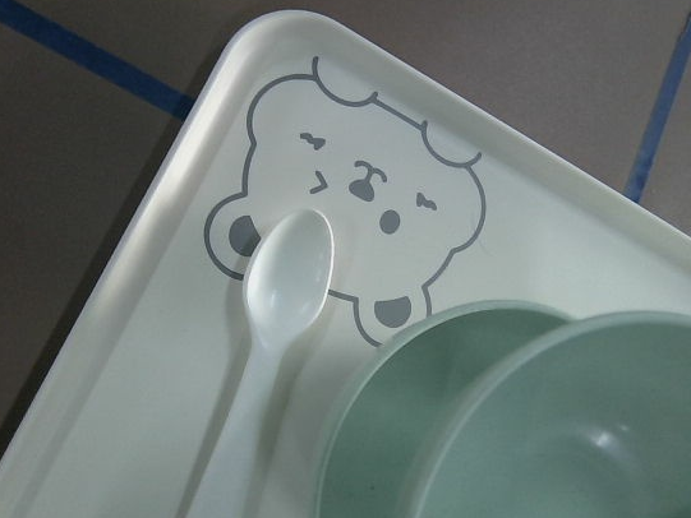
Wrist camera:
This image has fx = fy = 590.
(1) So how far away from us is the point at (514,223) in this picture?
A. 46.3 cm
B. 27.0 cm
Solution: B.
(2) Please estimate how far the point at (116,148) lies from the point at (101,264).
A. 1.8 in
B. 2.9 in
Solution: A.
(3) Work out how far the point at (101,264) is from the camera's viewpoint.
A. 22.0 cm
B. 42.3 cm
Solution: A.
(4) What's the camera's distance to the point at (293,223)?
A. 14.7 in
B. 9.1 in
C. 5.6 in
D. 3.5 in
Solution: B.
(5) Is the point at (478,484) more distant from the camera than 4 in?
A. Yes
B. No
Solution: A.
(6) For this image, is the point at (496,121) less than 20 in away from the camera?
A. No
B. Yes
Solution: B.
